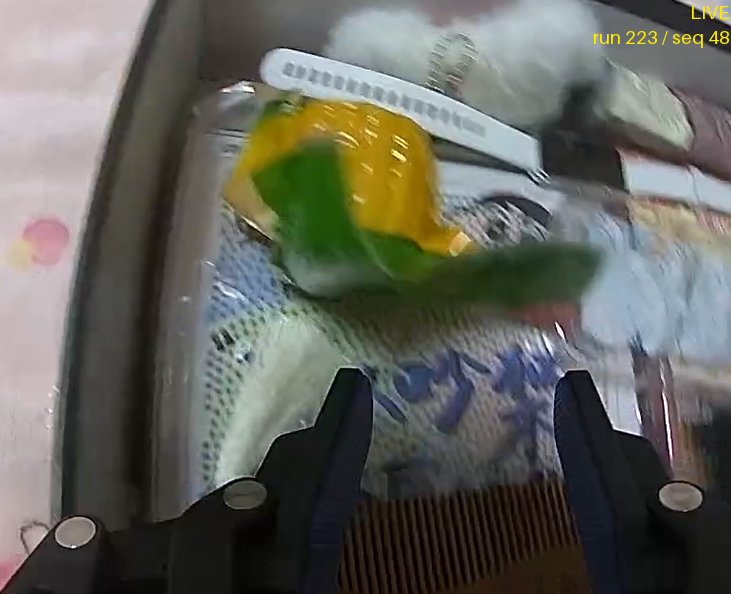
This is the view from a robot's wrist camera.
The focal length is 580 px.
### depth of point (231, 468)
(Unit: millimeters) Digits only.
160

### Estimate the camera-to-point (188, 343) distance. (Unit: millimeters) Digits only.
171

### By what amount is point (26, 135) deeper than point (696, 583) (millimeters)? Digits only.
144

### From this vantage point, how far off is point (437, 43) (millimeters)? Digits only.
190

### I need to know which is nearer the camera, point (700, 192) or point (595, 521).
point (595, 521)

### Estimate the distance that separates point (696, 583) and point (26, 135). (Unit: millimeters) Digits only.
250

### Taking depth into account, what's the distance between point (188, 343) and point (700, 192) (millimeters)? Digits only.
220

